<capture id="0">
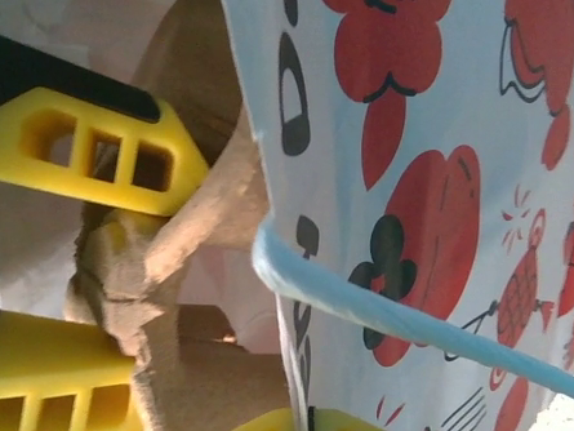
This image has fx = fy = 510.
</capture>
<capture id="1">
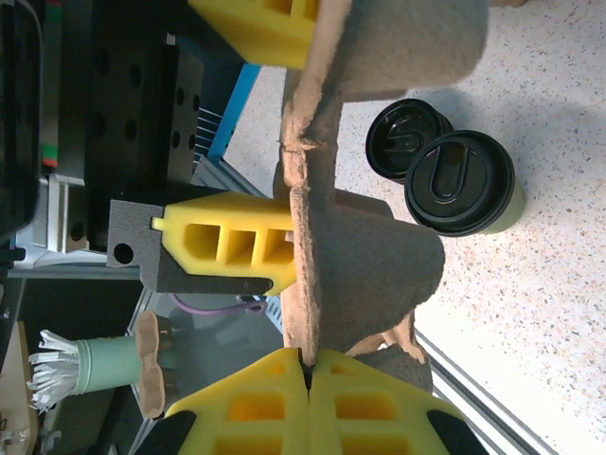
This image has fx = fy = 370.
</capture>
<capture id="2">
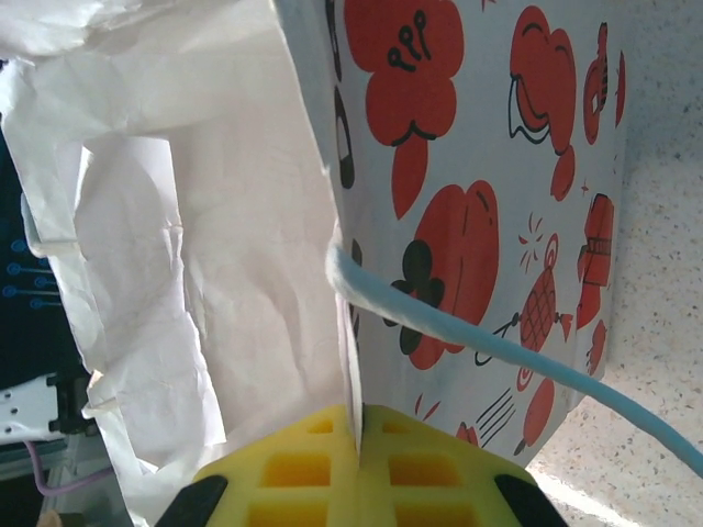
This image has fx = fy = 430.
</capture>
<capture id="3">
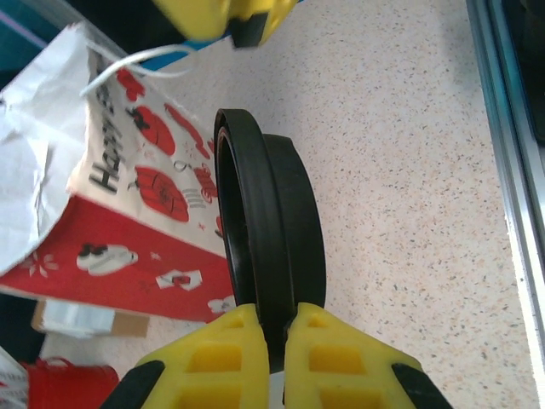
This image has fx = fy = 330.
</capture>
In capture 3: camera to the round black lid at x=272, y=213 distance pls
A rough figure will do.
78 mm.

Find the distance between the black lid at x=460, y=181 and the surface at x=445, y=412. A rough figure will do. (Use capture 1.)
259 mm.

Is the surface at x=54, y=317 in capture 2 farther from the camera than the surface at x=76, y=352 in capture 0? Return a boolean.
True

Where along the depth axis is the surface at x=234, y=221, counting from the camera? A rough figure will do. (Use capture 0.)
93 mm.

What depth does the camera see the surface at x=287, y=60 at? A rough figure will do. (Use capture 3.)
523 mm.

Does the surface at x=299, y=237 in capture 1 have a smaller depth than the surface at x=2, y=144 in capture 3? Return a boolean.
True

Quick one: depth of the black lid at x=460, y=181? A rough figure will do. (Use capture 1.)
290 mm.

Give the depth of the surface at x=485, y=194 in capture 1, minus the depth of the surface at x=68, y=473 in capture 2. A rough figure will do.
-458 mm.

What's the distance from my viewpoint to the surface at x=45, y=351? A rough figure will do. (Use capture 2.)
732 mm.

